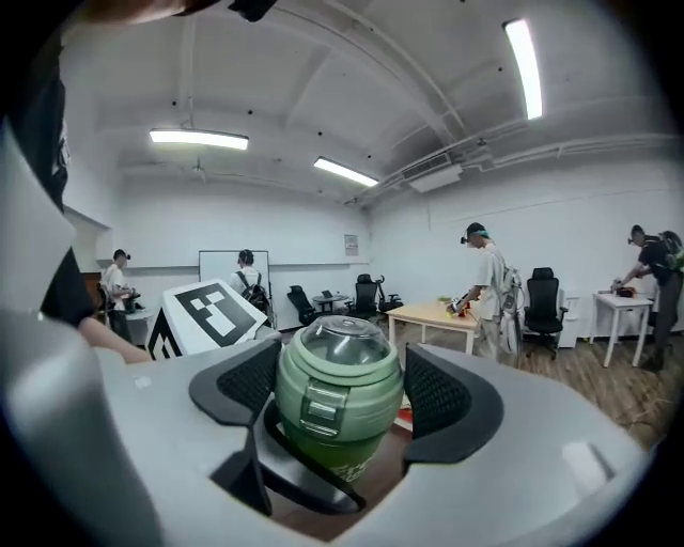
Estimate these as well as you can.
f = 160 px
pixel (x=351, y=213) z distance from camera (cm) ... 437
estimated depth of pixel (x=366, y=309) (cm) ... 332
viewer distance to pixel (x=435, y=290) (cm) ... 312
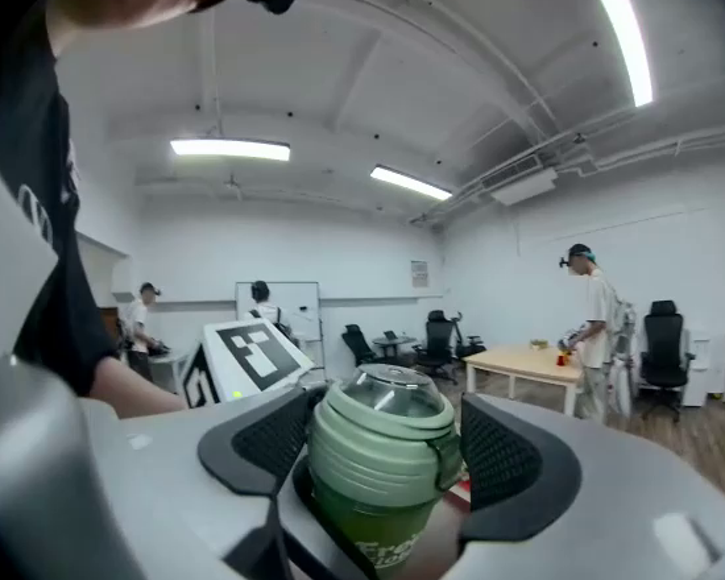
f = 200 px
pixel (x=388, y=120) z distance from camera (cm) ... 202
estimated depth of pixel (x=513, y=141) (cm) ... 196
viewer distance to pixel (x=418, y=222) (cm) ... 409
